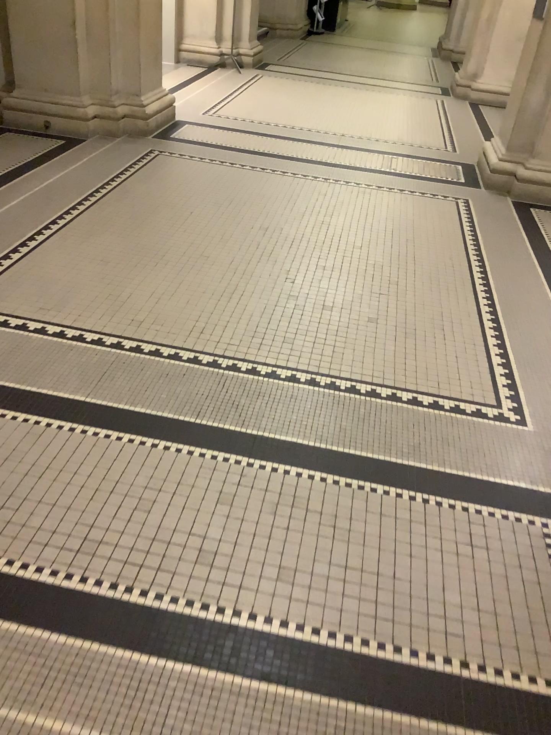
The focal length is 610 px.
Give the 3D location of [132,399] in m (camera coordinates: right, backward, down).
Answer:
(-0.51, -2.19, 0.14)

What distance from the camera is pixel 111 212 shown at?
11.8ft

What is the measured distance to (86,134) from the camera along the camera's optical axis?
16.2 feet

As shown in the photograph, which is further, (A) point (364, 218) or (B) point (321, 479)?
(A) point (364, 218)

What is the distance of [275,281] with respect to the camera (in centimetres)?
307

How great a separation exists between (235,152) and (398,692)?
433 centimetres

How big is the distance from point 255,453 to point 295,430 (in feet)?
0.62

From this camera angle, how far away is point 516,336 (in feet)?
9.40

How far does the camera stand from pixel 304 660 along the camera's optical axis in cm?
142

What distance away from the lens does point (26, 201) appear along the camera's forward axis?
3662 millimetres

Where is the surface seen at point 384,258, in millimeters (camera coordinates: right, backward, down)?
(624, -3453, -573)

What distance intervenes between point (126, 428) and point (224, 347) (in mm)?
614

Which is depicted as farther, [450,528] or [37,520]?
[450,528]

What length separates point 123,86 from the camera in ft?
16.0

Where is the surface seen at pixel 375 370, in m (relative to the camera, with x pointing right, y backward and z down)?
(0.41, -2.48, 0.04)

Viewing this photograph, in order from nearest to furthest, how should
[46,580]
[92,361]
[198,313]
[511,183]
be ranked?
[46,580], [92,361], [198,313], [511,183]

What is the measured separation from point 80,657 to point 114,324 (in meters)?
1.48

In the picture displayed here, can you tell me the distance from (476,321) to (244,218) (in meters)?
1.57

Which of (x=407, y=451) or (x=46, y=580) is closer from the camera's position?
(x=46, y=580)

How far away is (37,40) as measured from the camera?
179 inches

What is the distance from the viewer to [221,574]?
1610mm

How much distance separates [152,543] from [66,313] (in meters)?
1.31

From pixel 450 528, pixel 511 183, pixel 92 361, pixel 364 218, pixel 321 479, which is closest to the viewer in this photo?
pixel 450 528
